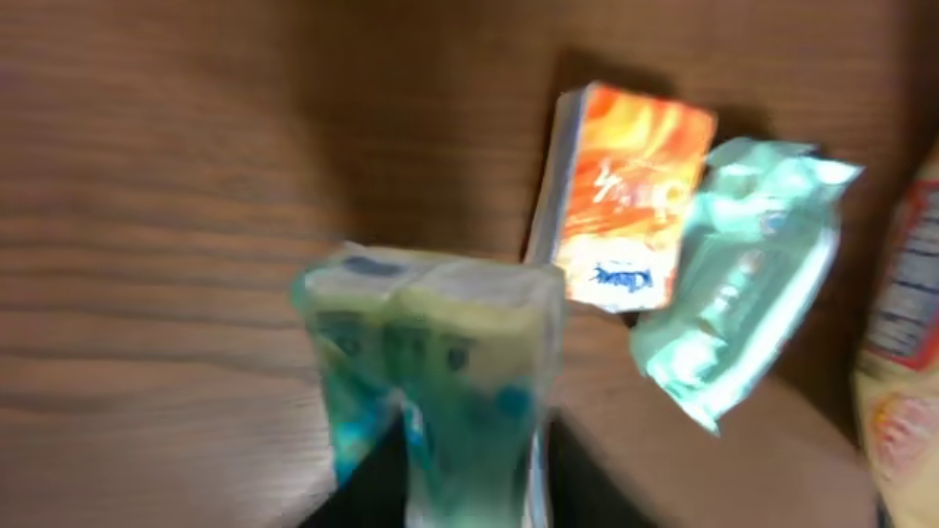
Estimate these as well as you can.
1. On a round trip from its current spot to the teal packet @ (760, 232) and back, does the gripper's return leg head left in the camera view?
Yes
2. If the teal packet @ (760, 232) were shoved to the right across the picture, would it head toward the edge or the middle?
The edge
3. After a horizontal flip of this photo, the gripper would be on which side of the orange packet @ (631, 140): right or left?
Right
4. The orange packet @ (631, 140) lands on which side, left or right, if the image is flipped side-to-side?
Left
